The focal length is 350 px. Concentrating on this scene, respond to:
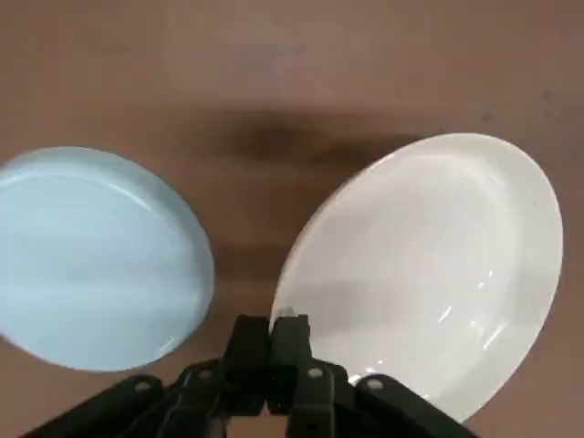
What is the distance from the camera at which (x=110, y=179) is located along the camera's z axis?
0.22 meters

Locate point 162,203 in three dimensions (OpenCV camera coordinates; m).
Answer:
(-0.085, -0.013, 0.227)

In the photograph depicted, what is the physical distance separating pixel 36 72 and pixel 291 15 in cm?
16.3

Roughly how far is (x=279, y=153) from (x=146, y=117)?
9.0 centimetres

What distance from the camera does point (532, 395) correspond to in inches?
12.86

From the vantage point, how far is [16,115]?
0.23 metres

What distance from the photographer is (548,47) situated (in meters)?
0.22

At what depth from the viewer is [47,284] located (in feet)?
0.79

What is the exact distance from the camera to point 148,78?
0.727 feet

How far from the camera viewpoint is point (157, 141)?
0.773 feet

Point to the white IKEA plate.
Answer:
(429, 274)

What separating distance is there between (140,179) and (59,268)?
8.6cm

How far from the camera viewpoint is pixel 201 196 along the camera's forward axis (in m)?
0.25

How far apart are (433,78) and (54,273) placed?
0.28 m

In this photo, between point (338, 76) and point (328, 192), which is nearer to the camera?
point (338, 76)

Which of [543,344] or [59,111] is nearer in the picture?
[59,111]

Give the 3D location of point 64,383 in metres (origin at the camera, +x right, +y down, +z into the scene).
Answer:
(-0.205, 0.143, 0.311)

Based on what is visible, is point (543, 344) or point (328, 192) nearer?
point (328, 192)
